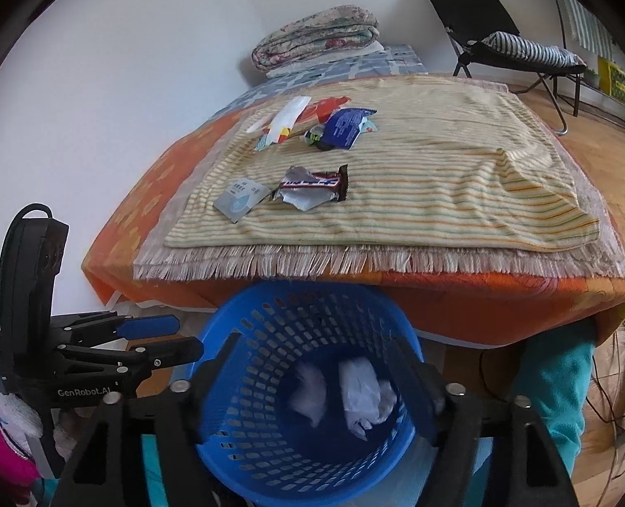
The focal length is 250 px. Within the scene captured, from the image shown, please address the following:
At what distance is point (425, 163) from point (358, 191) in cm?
8.2

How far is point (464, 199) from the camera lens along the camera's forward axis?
0.20 meters

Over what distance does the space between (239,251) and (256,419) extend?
0.25 m

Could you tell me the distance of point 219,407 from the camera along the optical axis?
0.249ft

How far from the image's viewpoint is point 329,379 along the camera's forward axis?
397 mm

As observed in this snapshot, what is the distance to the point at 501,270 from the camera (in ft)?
0.51

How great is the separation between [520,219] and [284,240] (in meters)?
0.22

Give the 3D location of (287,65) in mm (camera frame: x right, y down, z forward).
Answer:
(-145, -1087, 1156)

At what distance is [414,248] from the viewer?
19.0cm

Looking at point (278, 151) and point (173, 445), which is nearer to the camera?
point (173, 445)

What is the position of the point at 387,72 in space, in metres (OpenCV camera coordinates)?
(0.237, -0.591, 0.635)

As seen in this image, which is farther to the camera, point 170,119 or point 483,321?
point 170,119

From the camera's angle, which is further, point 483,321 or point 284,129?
point 284,129

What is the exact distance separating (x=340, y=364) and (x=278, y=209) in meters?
0.29

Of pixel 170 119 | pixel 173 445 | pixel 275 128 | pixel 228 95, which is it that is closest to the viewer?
pixel 173 445

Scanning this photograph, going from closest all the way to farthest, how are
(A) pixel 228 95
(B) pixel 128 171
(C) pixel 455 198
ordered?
(C) pixel 455 198, (B) pixel 128 171, (A) pixel 228 95

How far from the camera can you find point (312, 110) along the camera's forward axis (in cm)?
37.3

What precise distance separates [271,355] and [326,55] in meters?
1.45

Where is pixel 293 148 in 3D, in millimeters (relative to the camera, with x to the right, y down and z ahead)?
(-28, -153, 347)

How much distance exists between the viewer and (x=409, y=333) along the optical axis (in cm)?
19.5

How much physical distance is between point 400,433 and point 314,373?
28.5 centimetres

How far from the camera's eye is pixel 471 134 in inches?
10.20

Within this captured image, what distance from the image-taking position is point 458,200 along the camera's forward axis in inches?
7.88
